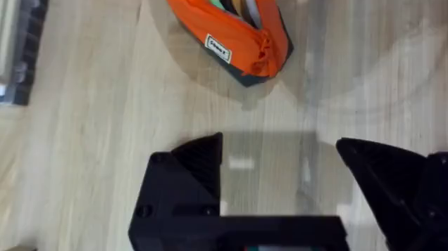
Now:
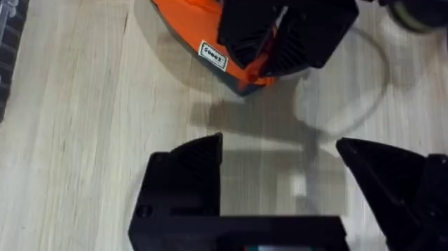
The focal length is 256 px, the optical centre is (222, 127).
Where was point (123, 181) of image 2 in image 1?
[134, 163]
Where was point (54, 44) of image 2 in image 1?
[73, 33]
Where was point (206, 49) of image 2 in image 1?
[212, 42]
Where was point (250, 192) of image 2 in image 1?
[250, 177]
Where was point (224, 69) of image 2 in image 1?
[228, 61]
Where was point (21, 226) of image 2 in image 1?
[46, 198]
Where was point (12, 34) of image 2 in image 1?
[35, 23]
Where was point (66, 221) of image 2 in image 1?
[84, 196]
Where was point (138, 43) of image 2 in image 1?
[149, 33]
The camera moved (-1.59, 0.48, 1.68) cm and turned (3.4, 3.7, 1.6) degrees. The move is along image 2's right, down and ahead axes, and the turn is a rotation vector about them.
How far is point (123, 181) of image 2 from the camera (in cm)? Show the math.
Same point in image 1: (134, 163)
Lens distortion: small
Without the rotation = (134, 163) rotated by (-3.4, -3.7, -1.6) degrees = (115, 183)
Shift in x = 115 − 123 = -8 px, too small to triangulate
Estimated depth ≈ 30.2 cm
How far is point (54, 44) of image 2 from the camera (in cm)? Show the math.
Same point in image 1: (73, 33)
Lens distortion: small
Without the rotation = (73, 33) rotated by (-3.4, -3.7, -1.6) degrees = (51, 51)
Shift in y = 51 − 44 = 7 px, too small to triangulate
Estimated depth ≈ 34.5 cm
